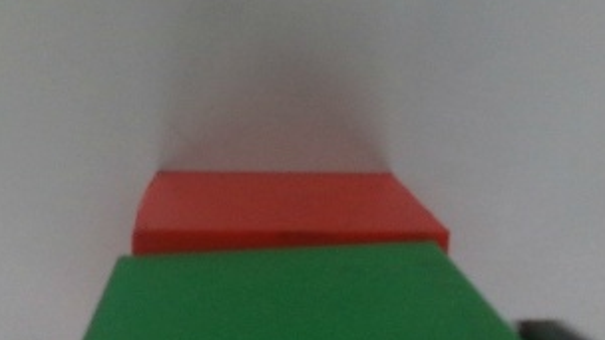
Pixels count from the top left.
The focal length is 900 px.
the depth at the red cube seen at (289,211)?
158 mm
what is distance between the red cube seen at (289,211) and the spot at (580,195)
68 mm
how far away is the spot at (70,299) from the spot at (144,118)
41 mm
